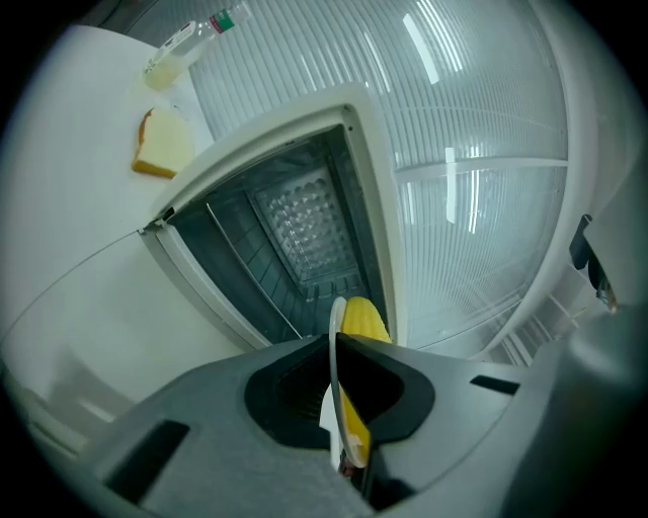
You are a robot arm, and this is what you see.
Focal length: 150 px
How much distance separates the camera from point (431, 341)?
Approx. 85.0 centimeters.
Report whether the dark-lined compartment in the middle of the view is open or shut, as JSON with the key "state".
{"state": "open"}
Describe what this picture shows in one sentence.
A gripper holding a thin, pale item and something yellow is in front of an open compartment with a dark interior, with a slice of bread and a clear bottle on a white surface at the upper left and ribbed translucent panels on the right.
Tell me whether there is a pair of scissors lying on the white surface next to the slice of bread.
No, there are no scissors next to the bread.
Find the depth of point (302, 261).
Approx. 44.0 centimeters.
Tell me which of point (263, 151) and point (392, 329) is more distant from the lens.
Point (392, 329).
Relative to the camera, is point (410, 240) farther off than the point at (362, 319)? Return a boolean.
True
